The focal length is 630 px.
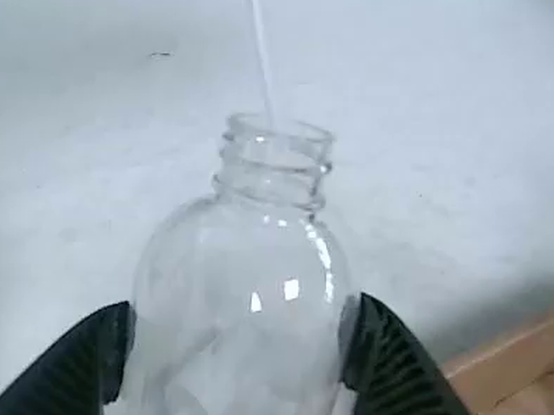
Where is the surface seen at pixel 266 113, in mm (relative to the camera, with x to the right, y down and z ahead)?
(-6, -51, 345)

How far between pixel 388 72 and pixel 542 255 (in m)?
0.149

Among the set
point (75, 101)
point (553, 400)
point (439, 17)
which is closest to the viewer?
point (553, 400)

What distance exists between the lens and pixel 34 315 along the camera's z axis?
0.772ft

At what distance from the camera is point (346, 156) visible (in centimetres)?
32.9

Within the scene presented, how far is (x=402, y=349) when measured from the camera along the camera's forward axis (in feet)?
0.386

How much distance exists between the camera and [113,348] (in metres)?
0.116

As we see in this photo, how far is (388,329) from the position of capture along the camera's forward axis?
12.4 centimetres

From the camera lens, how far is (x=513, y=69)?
41.6 cm

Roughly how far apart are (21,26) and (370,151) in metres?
0.217

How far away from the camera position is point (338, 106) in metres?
0.359

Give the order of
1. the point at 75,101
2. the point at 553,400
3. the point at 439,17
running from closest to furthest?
1. the point at 553,400
2. the point at 75,101
3. the point at 439,17

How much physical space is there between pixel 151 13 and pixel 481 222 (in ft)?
0.784

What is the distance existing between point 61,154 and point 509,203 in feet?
0.726

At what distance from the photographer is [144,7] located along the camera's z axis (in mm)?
405

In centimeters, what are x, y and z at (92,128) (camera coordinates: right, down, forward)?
(-9.3, -4.0, 31.6)

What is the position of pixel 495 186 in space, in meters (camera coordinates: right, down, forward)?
(0.111, -0.011, 0.330)

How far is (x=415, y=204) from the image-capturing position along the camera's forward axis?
31.1 cm

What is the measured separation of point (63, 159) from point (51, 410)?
220 millimetres

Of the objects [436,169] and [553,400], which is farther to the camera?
[436,169]

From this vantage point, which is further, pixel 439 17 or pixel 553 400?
pixel 439 17

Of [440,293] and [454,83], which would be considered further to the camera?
[454,83]

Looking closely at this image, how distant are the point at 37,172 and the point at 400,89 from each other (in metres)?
0.212
